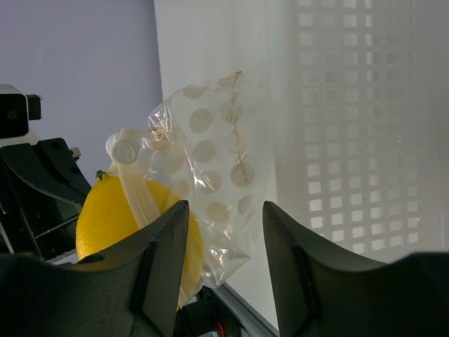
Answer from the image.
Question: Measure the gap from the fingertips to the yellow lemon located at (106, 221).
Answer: 0.061m

